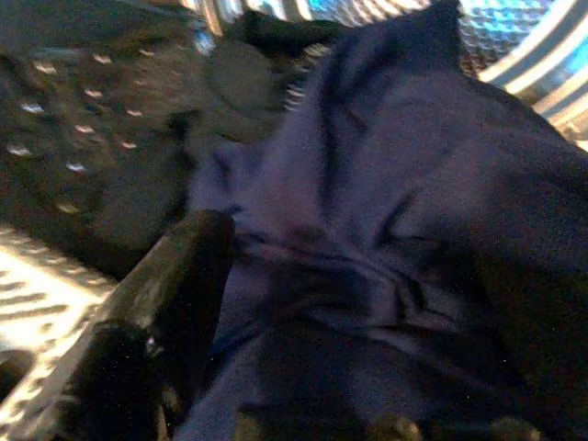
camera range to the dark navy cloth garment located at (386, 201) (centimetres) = 10.4
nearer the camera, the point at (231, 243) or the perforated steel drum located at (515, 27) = point at (231, 243)
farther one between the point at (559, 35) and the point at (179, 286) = point at (559, 35)
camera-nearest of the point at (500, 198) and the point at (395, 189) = point at (500, 198)
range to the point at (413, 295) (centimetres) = 10.1
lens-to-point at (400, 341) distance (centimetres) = 9.8
